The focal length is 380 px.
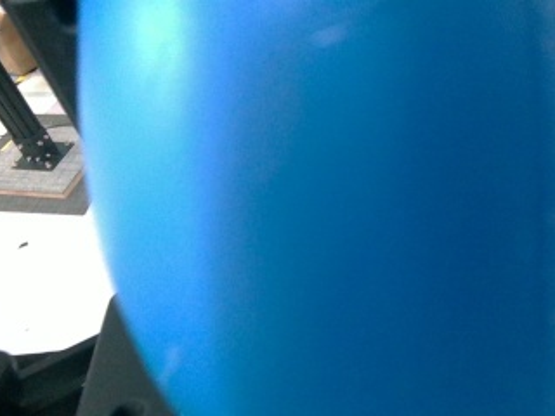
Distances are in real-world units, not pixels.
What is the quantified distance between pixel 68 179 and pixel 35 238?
27.6cm

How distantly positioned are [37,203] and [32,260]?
274 millimetres

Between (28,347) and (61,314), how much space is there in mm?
108

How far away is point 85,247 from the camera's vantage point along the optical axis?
4.170 ft

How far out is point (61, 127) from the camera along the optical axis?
1.74 m

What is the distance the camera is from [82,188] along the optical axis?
1466mm

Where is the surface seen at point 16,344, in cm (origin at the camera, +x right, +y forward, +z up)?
(-70.4, 105.2, -36.9)

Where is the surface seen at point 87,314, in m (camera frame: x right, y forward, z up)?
(-0.540, 1.100, -0.304)

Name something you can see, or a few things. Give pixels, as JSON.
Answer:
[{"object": "blue wall", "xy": [384, 208]}]

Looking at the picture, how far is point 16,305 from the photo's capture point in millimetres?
1136

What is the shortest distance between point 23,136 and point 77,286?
761 millimetres

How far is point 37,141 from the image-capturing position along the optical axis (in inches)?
61.43

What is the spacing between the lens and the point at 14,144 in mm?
1670

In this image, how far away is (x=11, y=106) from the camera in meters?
1.49

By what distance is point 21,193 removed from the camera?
1456mm
